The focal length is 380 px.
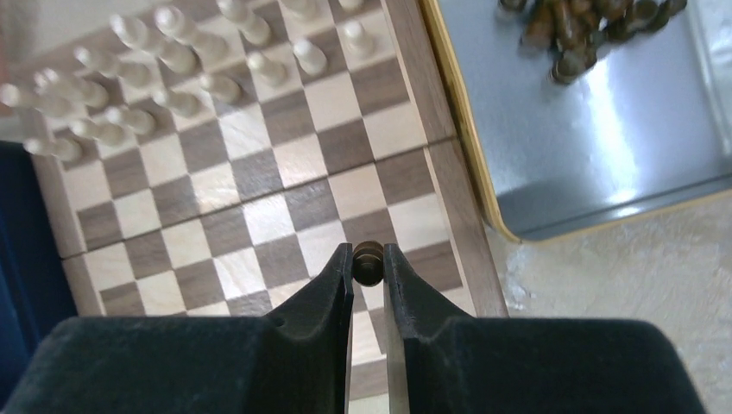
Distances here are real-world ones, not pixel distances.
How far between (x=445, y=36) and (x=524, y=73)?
0.249ft

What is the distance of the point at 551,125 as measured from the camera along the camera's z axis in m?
0.236

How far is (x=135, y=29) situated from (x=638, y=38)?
29.1 centimetres

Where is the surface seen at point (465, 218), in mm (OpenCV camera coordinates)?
(56, 3, 225)

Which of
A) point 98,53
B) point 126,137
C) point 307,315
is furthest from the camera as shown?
point 126,137

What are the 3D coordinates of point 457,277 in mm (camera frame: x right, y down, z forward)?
(51, 39, 228)

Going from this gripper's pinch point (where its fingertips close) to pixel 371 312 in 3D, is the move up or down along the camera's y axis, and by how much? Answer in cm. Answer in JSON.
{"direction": "down", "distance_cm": 4.8}

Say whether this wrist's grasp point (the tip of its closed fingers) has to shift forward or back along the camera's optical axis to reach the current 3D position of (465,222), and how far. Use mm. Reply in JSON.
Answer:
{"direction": "forward", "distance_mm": 76}

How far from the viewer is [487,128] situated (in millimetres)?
242

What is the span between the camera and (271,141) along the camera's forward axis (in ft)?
0.786

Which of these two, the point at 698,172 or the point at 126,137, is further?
the point at 126,137

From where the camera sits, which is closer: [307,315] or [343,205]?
[307,315]

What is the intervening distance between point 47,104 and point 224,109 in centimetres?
12.6

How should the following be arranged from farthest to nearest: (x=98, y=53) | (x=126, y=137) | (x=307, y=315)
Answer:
(x=126, y=137), (x=98, y=53), (x=307, y=315)

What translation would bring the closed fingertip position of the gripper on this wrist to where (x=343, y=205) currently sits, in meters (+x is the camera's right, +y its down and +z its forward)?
(-0.017, -0.020, 0.086)

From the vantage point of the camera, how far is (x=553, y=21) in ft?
0.709

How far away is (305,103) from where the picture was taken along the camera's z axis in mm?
235

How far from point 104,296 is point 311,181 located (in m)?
0.172

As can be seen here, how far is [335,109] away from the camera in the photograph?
9.16 inches

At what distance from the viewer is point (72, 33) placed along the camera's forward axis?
0.931 feet

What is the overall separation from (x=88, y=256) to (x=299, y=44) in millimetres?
210

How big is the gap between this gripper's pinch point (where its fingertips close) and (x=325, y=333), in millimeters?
87

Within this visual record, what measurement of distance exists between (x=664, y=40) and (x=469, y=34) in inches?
4.59

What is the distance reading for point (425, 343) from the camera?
0.139ft

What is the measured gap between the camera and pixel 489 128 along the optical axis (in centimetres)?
24.2

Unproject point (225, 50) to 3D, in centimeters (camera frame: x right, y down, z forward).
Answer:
(-9.5, -10.5, 24.0)

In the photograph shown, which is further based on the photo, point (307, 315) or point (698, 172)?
point (698, 172)
